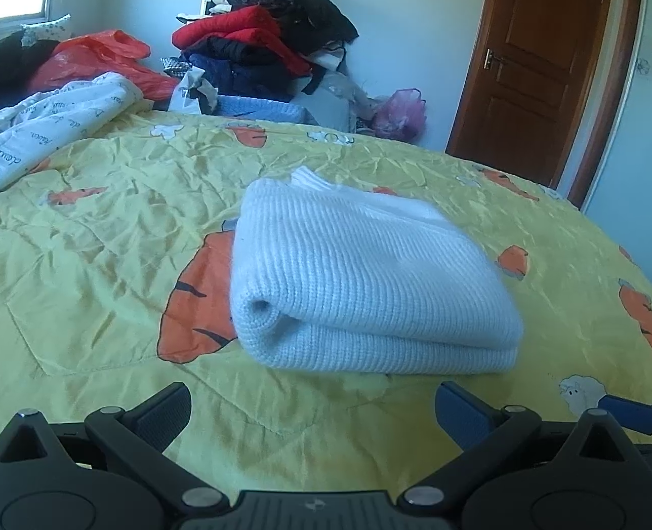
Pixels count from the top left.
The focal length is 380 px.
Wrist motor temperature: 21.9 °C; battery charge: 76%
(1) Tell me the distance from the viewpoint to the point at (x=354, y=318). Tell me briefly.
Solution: Maybe 22.5 centimetres.
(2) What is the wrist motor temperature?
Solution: The wrist motor temperature is 21.9 °C.
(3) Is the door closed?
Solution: Yes, the door looks closed.
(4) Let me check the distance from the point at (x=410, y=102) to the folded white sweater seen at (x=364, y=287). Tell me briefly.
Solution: approx 204.9 centimetres
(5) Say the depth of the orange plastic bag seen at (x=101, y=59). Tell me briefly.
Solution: About 77.6 centimetres.
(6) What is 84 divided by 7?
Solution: 84 divided by 7 is 12.
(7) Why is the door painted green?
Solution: It's brown, not green.
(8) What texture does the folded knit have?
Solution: It has a ribbed knit texture.
